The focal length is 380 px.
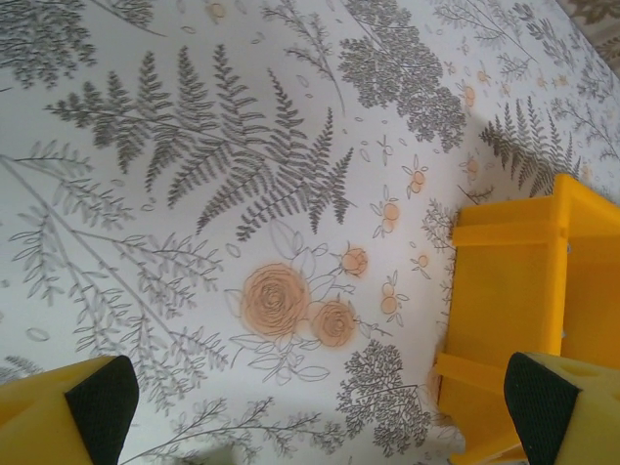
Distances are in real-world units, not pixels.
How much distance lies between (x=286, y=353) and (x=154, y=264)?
0.277ft

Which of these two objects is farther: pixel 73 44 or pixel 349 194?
pixel 349 194

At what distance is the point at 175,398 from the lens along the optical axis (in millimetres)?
180

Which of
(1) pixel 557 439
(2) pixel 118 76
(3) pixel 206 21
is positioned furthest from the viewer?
(3) pixel 206 21

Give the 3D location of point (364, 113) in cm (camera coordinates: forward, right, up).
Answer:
(24.9, 3.6, 7.8)

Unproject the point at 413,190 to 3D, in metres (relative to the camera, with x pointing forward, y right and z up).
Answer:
(0.265, 0.072, 0.029)

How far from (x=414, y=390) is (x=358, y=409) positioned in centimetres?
4.6

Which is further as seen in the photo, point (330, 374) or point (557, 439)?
point (330, 374)

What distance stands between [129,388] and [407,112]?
242mm

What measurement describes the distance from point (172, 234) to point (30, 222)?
5.7cm

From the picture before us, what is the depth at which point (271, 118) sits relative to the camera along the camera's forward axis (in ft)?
0.707

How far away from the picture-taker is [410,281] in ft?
0.844

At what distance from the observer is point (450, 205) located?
0.928ft

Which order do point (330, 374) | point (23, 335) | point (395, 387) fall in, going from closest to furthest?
point (23, 335)
point (330, 374)
point (395, 387)

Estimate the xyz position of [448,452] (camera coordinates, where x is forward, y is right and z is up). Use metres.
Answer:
(0.263, 0.097, -0.154)

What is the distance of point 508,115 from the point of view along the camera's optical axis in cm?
32.7

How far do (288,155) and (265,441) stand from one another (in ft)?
0.511

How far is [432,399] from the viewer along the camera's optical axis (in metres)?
0.260

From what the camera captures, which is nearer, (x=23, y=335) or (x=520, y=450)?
(x=23, y=335)

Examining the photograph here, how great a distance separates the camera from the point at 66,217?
16.3cm

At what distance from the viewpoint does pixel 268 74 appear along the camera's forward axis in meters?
0.216

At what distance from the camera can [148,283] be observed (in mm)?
178

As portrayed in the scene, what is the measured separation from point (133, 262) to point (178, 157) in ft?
0.180
